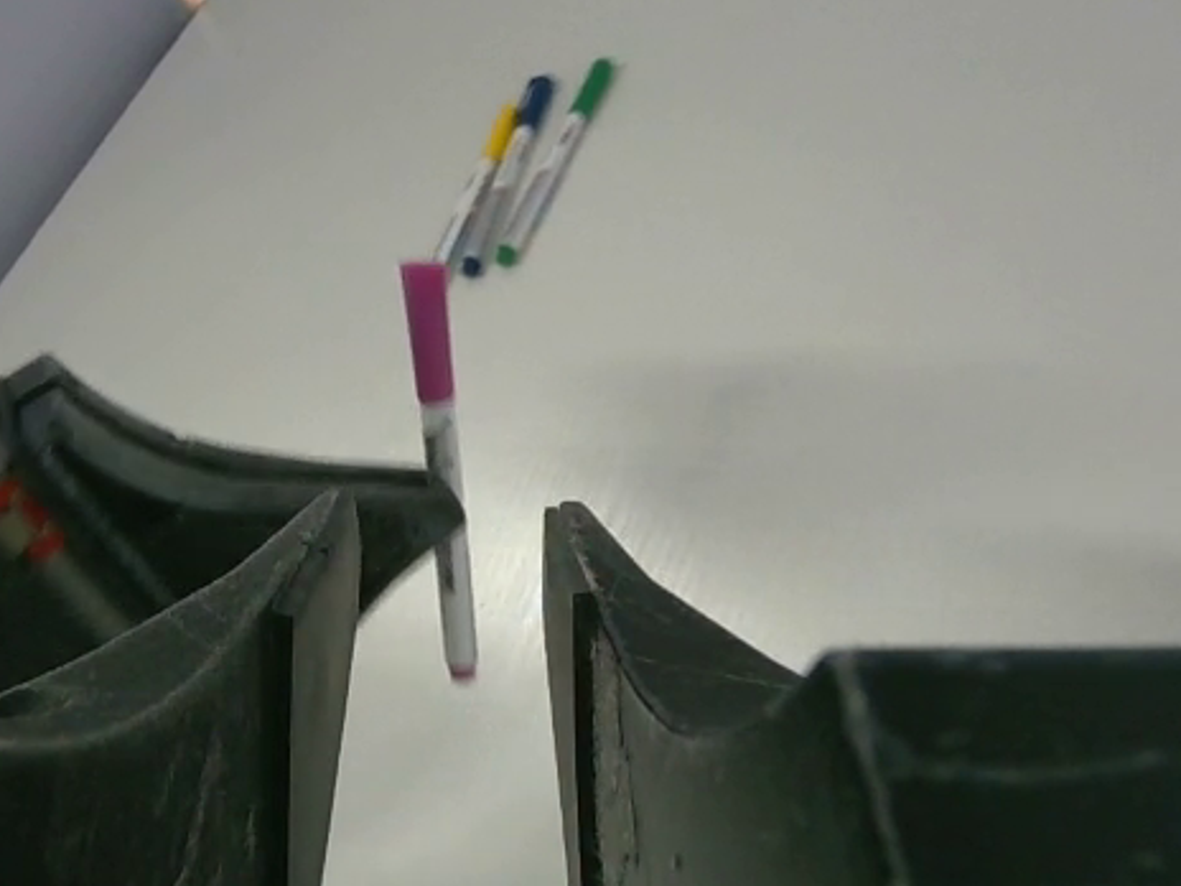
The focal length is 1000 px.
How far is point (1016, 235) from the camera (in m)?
0.403
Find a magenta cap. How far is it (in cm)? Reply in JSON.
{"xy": [423, 276], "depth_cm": 26.7}
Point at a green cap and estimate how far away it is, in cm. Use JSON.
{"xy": [599, 80], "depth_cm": 55.5}
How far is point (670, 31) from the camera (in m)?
0.562
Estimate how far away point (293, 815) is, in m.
0.110
